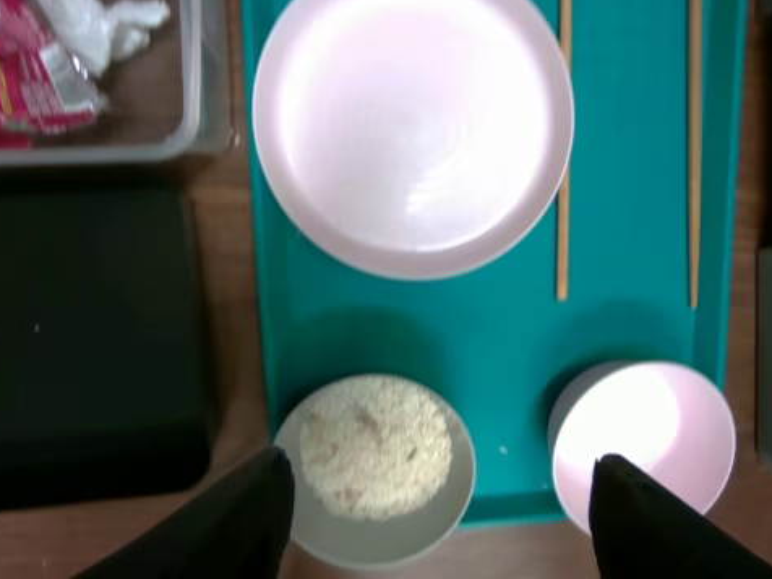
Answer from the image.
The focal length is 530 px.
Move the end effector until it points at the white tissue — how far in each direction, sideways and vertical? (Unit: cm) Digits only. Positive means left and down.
[+17.6, -7.2]
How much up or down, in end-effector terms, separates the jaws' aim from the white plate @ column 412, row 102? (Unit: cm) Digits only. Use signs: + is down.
-3.3
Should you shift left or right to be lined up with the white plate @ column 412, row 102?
left
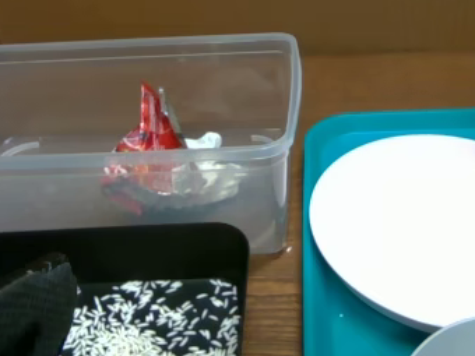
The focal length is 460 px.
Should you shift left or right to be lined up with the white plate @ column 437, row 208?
right
